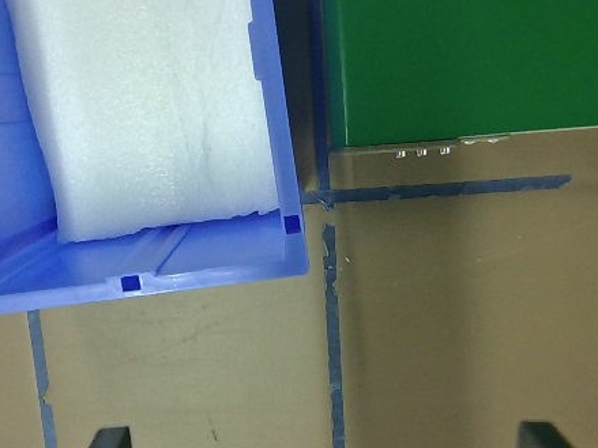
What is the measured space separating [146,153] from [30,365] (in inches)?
8.34

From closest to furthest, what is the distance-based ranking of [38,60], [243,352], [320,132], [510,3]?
[510,3] → [38,60] → [320,132] → [243,352]

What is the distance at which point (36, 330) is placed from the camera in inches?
19.90

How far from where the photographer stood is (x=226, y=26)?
1.407ft

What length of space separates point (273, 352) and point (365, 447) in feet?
0.369

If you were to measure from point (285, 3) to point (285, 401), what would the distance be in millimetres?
312

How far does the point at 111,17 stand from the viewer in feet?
1.399

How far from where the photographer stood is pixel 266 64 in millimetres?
332

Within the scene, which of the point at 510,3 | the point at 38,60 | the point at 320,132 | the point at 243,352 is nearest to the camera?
the point at 510,3

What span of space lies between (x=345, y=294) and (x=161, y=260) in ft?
0.581

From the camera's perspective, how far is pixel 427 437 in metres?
0.527

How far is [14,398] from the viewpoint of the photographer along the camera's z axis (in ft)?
1.696

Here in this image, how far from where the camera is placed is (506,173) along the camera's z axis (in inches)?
19.08

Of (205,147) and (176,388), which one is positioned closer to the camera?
(205,147)

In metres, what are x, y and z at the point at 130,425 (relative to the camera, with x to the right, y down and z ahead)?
(-0.140, 0.168, 0.522)

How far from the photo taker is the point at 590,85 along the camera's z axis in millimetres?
401

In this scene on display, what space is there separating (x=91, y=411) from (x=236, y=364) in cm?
12.8

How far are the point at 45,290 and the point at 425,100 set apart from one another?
0.844 ft

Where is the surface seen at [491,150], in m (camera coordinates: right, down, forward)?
(0.144, -0.055, 0.481)

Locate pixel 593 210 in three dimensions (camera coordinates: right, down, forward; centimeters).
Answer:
(22.4, -1.1, 49.1)

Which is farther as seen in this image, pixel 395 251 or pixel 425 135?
pixel 395 251

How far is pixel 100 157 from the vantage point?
443 millimetres

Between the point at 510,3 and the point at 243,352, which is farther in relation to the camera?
the point at 243,352
